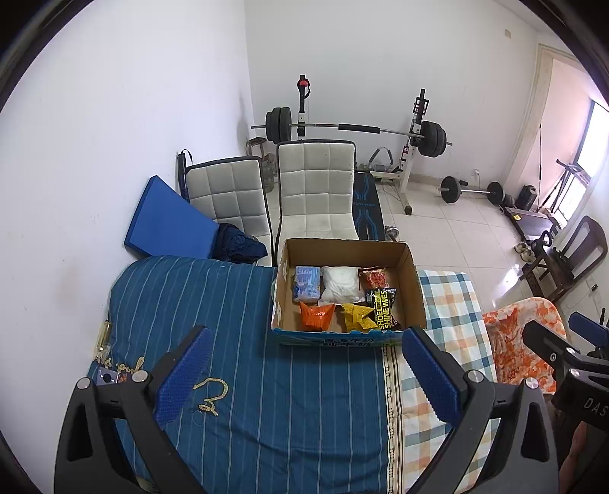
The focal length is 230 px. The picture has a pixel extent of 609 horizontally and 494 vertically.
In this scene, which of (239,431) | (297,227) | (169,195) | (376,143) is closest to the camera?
(239,431)

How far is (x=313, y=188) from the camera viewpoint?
1329 millimetres

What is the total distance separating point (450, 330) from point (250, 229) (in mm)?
1102

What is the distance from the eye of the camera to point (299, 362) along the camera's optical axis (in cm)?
56.9

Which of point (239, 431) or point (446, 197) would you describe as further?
point (446, 197)

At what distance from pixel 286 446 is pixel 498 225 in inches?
116.80

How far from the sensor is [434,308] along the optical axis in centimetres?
65.3

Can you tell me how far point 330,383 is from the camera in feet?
1.75

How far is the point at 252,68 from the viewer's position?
1.64 meters

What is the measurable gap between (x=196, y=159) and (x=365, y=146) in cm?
170.3

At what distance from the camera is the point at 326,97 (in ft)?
5.98

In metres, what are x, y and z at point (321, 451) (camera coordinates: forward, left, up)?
(0.419, -0.037, -0.455)

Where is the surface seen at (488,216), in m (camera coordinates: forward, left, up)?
(2.182, -2.184, 0.506)

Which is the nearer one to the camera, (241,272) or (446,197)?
(241,272)

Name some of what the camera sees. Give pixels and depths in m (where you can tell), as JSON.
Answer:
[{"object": "blue striped cover", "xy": [181, 304], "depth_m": 0.654}, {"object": "blue mat", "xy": [168, 225], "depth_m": 0.851}, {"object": "barbell rack", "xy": [357, 129]}, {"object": "open cardboard box", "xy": [415, 289], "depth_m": 0.593}]

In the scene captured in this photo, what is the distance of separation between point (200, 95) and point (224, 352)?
1342mm

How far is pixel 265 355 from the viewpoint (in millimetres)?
579

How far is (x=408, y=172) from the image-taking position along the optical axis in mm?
2133
